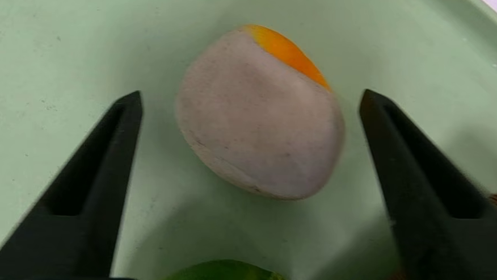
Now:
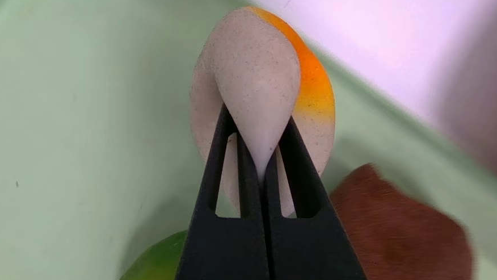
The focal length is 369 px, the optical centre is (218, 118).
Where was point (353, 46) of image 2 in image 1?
out of view
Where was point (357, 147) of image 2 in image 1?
[493, 152]
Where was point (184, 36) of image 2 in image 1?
out of view
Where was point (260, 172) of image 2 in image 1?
on the gripper
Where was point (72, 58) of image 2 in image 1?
out of view
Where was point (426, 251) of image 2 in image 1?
out of view
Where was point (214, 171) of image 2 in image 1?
on the gripper
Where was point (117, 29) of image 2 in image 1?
out of view
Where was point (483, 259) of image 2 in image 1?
out of view
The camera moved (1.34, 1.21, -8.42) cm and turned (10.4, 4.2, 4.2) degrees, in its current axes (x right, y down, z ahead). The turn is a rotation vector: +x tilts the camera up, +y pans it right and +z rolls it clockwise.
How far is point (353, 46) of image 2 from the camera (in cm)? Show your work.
Same point in image 1: out of view, so can't triangulate
Estimated depth ≈ 24.8 cm
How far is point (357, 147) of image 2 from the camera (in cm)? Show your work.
Same point in image 1: (493, 152)
Lens distortion: small
Corrected for the turn = (493, 152) rotated by (-10.4, -4.2, -4.2) degrees = (464, 199)
Shift in x = 464 - 357 = 107 px
Pixels from centre = 464 - 218 = 246 px
Depth = (focal length × move right - pixels from centre × move ahead) / shift = (369 × 1.34 - 246 × (-8.42)) / 107 = (494.46 - (-2071.32)) / 107 = 2565.78 / 107 = 24.0 cm
